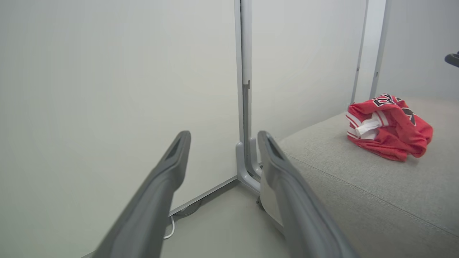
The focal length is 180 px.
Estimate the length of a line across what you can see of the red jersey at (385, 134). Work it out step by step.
Real span: about 14.2 cm
Opposite edges: (376, 154), (401, 99)
Span in the image = sqrt((401 - 376)^2 + (154 - 99)^2) = 60 px
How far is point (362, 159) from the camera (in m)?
0.395
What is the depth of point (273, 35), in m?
0.744
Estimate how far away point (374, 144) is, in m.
0.399
